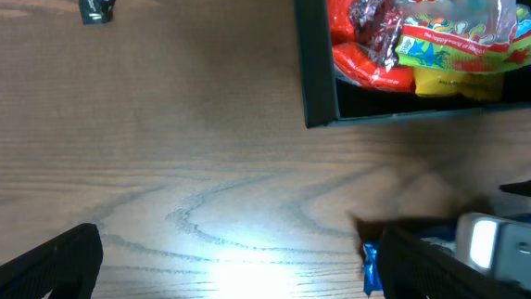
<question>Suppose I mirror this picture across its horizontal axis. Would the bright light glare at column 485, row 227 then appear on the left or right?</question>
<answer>Right.</answer>
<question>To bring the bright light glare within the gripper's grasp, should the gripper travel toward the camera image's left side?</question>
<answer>No.</answer>
